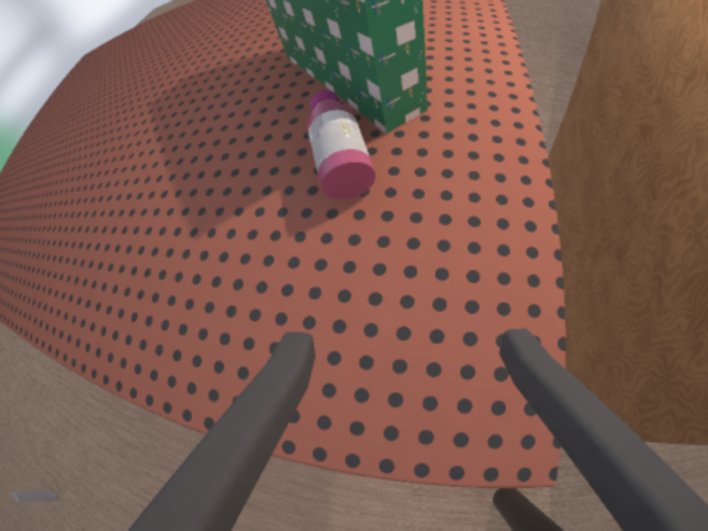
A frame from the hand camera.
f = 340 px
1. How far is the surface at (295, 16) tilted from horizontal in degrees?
~90 deg
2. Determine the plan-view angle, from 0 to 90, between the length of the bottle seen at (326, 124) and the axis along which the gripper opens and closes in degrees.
~74 deg
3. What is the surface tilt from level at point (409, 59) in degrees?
~90 deg
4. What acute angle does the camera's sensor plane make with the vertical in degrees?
~64 deg
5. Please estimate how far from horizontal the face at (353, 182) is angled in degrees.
~90 deg
